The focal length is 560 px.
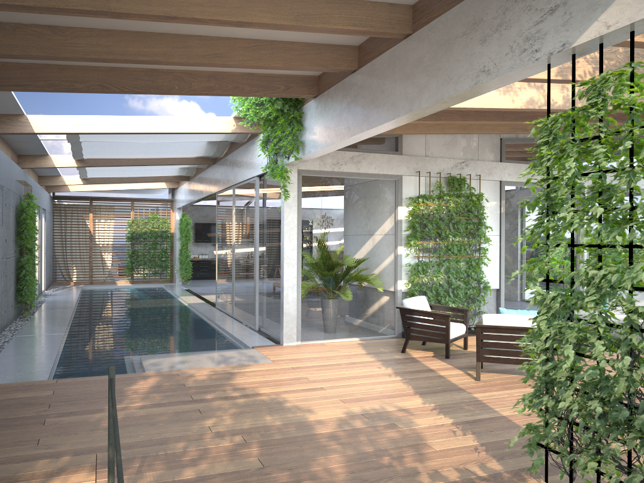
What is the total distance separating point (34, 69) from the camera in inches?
233

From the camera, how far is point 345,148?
873 centimetres

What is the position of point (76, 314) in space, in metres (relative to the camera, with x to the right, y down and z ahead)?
(-5.41, 1.62, 12.30)

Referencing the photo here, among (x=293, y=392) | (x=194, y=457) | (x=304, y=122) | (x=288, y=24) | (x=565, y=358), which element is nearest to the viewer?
(x=565, y=358)

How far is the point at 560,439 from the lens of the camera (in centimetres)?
340

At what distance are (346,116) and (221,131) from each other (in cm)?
364

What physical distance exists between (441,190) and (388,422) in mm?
5102

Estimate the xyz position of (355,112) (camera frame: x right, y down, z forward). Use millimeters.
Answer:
(363, -1386, 6012)

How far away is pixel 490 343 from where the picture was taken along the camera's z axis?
626cm

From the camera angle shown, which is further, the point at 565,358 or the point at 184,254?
the point at 184,254

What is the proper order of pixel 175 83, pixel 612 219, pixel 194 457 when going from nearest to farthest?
pixel 612 219 < pixel 194 457 < pixel 175 83

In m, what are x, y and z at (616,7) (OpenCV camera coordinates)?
(1.57, -1.25, 2.98)

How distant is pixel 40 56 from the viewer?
4.92 meters

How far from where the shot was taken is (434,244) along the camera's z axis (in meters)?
9.19

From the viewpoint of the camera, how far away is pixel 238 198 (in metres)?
11.2

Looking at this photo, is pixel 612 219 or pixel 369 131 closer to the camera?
pixel 612 219

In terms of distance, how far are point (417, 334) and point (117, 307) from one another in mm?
8582

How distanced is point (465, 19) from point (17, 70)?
4.58 metres

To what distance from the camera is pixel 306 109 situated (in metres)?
7.44

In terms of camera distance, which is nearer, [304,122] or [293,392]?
[293,392]

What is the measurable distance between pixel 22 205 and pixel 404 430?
30.3 feet

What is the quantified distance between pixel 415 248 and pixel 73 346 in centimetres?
563

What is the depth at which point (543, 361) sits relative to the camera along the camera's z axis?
357 cm
